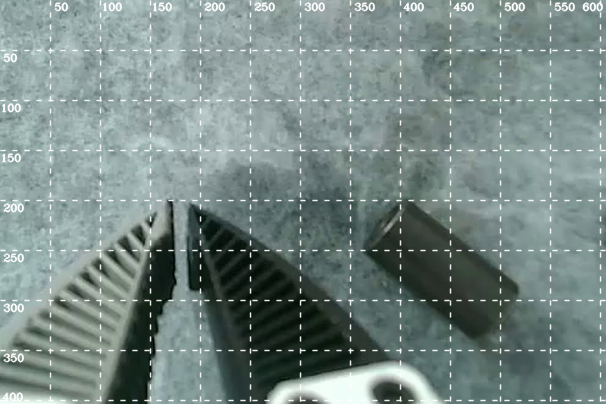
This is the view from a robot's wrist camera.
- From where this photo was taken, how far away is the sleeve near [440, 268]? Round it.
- Approx. 13 cm
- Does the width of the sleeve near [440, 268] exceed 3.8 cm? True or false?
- False
